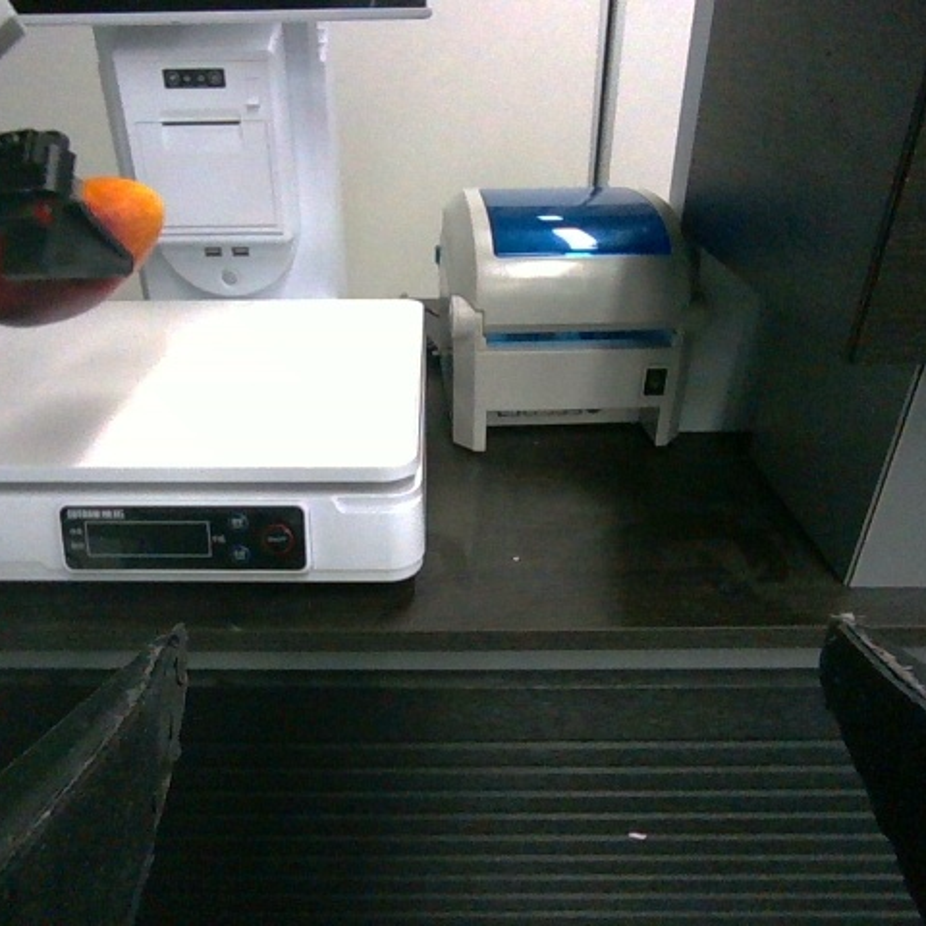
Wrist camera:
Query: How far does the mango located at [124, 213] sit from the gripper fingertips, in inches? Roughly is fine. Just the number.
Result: 12
